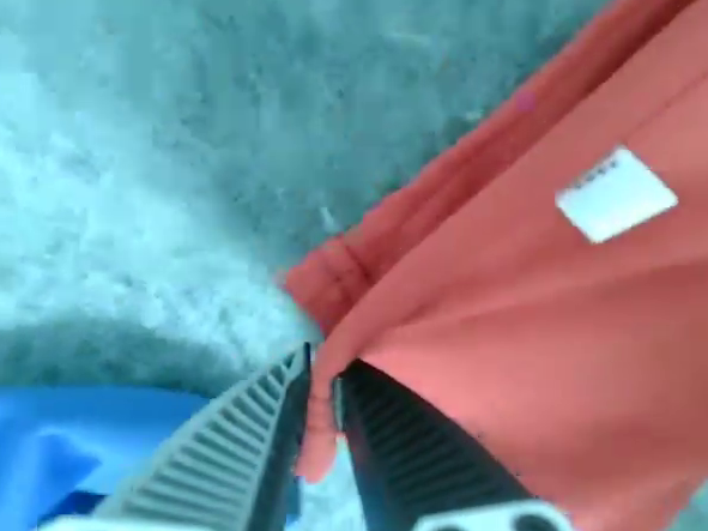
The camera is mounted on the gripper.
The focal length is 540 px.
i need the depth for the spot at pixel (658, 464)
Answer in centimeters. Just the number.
15.0
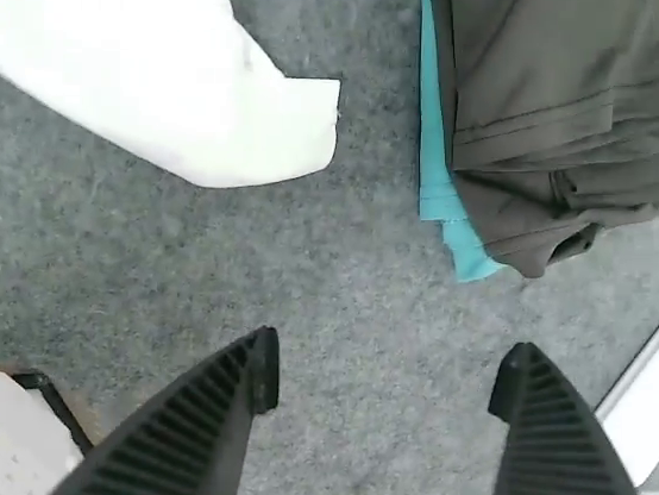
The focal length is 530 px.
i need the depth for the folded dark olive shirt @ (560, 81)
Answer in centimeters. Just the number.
26.0
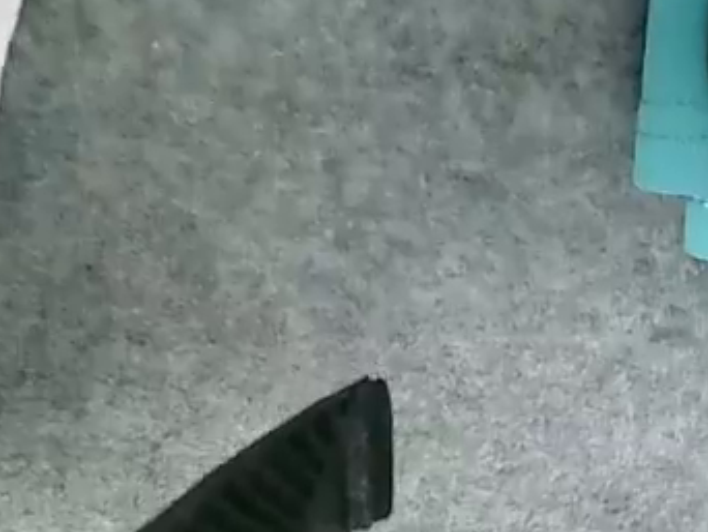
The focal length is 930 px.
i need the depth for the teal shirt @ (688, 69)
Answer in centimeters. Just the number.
17.6
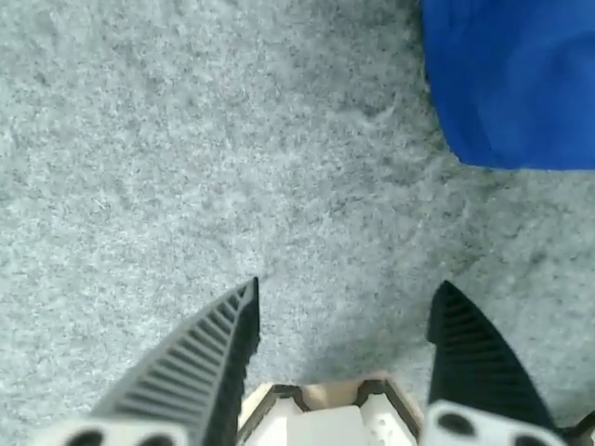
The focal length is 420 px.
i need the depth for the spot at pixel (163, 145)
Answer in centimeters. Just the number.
17.4
